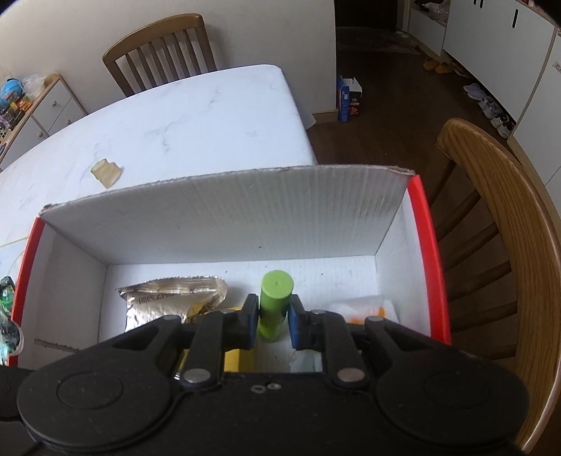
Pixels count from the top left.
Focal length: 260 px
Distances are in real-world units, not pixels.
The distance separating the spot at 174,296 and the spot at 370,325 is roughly 14.5 cm.
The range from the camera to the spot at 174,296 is 18.0 cm.
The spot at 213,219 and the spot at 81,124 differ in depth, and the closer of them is the spot at 213,219.
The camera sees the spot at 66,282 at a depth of 17.9 cm.
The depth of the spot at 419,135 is 122.0 cm.
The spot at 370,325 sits 8.4 cm from the camera.
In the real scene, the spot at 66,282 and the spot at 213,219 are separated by 16.0 cm, point to point.
